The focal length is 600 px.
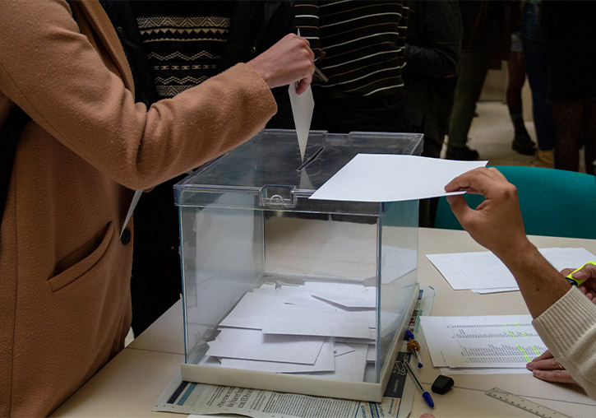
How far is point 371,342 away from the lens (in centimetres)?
104

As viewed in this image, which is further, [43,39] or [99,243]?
[99,243]

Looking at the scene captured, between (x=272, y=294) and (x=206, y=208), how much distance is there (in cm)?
26

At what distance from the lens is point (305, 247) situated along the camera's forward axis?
119 cm

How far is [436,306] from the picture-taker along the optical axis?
4.31ft

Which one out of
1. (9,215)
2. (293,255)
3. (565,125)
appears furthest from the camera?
(565,125)

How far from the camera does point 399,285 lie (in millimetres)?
1157

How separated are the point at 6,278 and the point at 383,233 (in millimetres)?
564

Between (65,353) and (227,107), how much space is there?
461mm

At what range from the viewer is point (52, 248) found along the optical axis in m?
0.87

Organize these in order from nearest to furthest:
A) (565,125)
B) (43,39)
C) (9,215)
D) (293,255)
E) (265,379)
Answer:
1. (43,39)
2. (9,215)
3. (265,379)
4. (293,255)
5. (565,125)

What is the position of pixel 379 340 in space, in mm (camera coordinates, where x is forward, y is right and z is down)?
(989, 134, 217)

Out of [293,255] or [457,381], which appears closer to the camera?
[457,381]

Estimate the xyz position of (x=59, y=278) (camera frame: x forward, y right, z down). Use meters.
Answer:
(0.88, -0.35, 0.10)

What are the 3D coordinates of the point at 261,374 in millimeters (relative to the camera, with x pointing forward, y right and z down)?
(1013, -63, 280)

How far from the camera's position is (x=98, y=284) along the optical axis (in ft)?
3.13

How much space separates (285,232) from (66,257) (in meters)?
0.42

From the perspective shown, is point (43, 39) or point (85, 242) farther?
point (85, 242)

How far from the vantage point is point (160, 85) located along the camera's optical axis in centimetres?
159

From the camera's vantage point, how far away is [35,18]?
0.71 metres

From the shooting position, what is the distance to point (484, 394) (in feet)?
3.26

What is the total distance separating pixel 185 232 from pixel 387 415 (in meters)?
0.45

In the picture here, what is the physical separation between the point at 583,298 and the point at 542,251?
72cm
